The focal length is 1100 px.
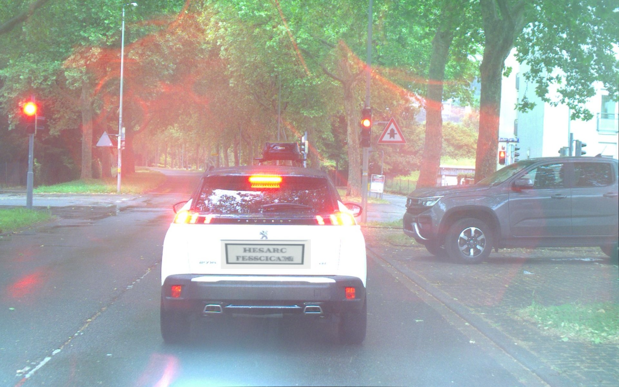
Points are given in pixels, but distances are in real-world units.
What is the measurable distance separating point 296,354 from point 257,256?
85 cm

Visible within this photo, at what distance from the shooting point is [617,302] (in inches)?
513

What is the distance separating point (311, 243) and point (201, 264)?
910 millimetres

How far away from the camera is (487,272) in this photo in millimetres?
17077

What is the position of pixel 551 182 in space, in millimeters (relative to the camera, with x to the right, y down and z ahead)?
(4371, -133, 19812)

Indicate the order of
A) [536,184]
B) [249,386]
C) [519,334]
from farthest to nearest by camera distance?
[536,184]
[519,334]
[249,386]

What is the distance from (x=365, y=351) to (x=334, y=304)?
45 centimetres

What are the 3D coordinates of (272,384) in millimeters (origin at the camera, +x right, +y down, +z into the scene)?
(-281, 1553, 8841)

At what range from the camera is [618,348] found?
9461 mm

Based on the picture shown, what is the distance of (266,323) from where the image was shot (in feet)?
29.5

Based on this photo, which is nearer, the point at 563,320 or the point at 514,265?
the point at 563,320

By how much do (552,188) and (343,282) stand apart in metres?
9.96

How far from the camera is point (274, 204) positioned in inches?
354

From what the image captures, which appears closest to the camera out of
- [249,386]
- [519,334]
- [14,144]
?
[249,386]

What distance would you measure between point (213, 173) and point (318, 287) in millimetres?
1247

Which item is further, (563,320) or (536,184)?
(536,184)

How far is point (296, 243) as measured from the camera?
29.2 feet

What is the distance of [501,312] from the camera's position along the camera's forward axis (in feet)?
39.1

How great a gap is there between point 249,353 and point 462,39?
24721mm

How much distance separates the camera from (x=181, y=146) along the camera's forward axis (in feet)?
29.4

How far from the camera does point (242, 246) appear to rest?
29.3ft

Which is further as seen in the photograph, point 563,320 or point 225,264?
point 563,320

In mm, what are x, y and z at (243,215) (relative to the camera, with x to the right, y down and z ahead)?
(-520, 210, 8933)
